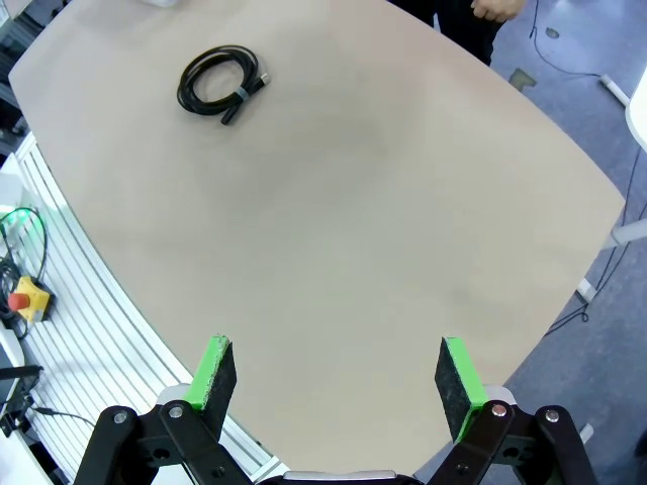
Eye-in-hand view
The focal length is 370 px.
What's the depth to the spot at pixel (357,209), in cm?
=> ~45.1 centimeters.
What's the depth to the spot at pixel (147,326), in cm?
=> ~61.4 centimeters.
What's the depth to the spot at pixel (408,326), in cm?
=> ~42.5 centimeters.
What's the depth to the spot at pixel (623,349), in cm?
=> ~115.1 centimeters.
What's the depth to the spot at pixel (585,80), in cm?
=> ~133.3 centimeters.
